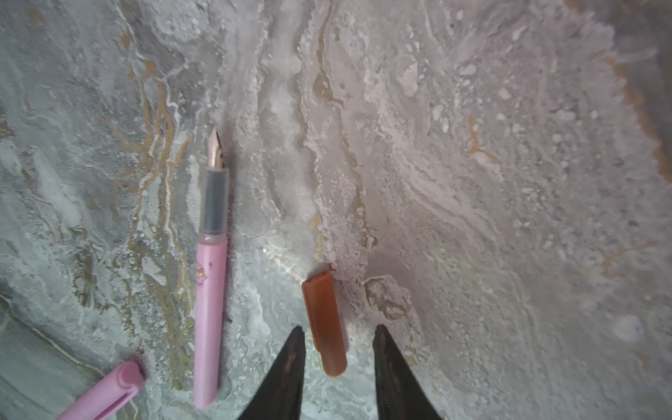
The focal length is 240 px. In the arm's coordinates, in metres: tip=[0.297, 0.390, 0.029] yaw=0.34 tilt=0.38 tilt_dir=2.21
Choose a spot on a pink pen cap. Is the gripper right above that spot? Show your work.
Pink pen cap: pixel (109, 392)
Going straight down, the gripper lands at: (339, 329)
Gap right in the picture ~ -0.116 m
Gap up in the picture ~ -0.039 m
Picture right, in the arm's axes = (cos(yaw), sin(yaw)) = (cos(0.34), sin(0.34)) = (0.943, 0.333)
Picture up, in the arm's axes = (-sin(yaw), cos(yaw)) = (-0.333, 0.943)
Move = gap right * picture right + gap up * picture up = -0.116 * (0.943, 0.333) + (-0.039) * (-0.333, 0.943) = (-0.096, -0.075) m
New position = tip + move = (0.297, 0.390) + (-0.096, -0.075) = (0.201, 0.315) m
Distance to move = sqrt((-0.096)**2 + (-0.075)**2) = 0.122 m
Lined up (within 0.02 m)? 0.122 >= 0.02, so no
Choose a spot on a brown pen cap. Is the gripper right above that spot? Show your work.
Brown pen cap: pixel (323, 323)
Going straight down, the gripper lands at: (339, 329)
Gap right in the picture ~ -0.006 m
Gap up in the picture ~ 0.003 m
Picture right, in the arm's axes = (cos(yaw), sin(yaw)) = (cos(0.34), sin(0.34)) = (0.943, 0.333)
Picture up, in the arm's axes = (-sin(yaw), cos(yaw)) = (-0.333, 0.943)
Move = gap right * picture right + gap up * picture up = -0.006 * (0.943, 0.333) + 0.003 * (-0.333, 0.943) = (-0.007, 0.001) m
New position = tip + move = (0.297, 0.390) + (-0.007, 0.001) = (0.290, 0.391) m
Distance to move = sqrt((-0.007)**2 + 0.001**2) = 0.007 m
Lined up (within 0.02 m)? 0.007 < 0.02, so yes
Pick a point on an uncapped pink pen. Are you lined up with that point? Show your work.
Uncapped pink pen: pixel (209, 308)
Going straight down, the gripper lands at: (339, 329)
Gap right in the picture ~ -0.058 m
Gap up in the picture ~ 0.006 m
Picture right, in the arm's axes = (cos(yaw), sin(yaw)) = (cos(0.34), sin(0.34)) = (0.943, 0.333)
Picture up, in the arm's axes = (-sin(yaw), cos(yaw)) = (-0.333, 0.943)
Move = gap right * picture right + gap up * picture up = -0.058 * (0.943, 0.333) + 0.006 * (-0.333, 0.943) = (-0.057, -0.014) m
New position = tip + move = (0.297, 0.390) + (-0.057, -0.014) = (0.240, 0.376) m
Distance to move = sqrt((-0.057)**2 + (-0.014)**2) = 0.059 m
Lined up (within 0.02 m)? 0.059 >= 0.02, so no
